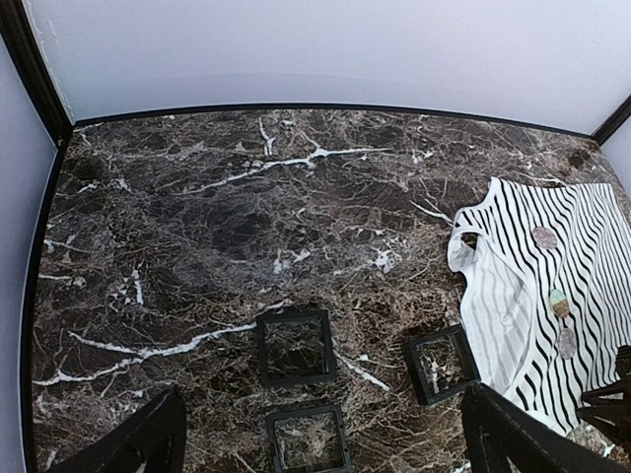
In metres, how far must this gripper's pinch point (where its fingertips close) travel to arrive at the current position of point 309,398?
0.220

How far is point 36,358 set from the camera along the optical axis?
0.255 metres

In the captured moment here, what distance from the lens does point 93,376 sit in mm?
262

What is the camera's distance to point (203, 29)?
0.354 m

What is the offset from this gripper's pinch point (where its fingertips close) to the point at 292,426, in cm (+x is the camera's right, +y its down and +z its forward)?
(-1.9, 11.9, 18.0)

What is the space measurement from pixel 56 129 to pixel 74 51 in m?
0.134

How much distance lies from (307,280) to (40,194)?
39.9cm

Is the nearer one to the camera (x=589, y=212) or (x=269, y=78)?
(x=269, y=78)

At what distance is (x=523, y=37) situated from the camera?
40.7 centimetres

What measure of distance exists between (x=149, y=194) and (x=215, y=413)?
9.92 inches

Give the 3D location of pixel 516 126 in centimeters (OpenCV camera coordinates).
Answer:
(40.0, -21.0, 55.2)

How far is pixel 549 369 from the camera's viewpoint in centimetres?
33.0

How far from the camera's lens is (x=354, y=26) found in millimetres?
386

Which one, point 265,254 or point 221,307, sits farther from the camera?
point 265,254

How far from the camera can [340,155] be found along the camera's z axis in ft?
1.424

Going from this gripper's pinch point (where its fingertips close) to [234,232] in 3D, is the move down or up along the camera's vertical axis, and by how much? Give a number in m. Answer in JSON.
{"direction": "up", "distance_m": 0.057}

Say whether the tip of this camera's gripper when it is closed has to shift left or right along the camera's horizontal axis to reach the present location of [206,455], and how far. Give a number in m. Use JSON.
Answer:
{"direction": "left", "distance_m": 0.096}

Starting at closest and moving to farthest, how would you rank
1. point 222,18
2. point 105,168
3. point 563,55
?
point 222,18 → point 105,168 → point 563,55

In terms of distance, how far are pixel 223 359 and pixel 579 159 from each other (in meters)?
0.763

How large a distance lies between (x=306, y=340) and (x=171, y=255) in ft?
0.540

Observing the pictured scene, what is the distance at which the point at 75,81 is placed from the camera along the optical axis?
0.362 metres

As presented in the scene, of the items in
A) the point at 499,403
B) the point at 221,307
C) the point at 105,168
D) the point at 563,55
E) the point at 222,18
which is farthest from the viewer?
the point at 563,55

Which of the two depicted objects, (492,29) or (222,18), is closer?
(222,18)

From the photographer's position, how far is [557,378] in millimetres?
325

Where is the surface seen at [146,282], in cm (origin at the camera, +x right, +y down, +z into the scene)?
(-16.8, 4.9, 31.7)

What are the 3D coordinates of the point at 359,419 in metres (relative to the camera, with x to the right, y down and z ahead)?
(0.046, 0.175, 0.286)

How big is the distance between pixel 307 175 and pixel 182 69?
22.9cm
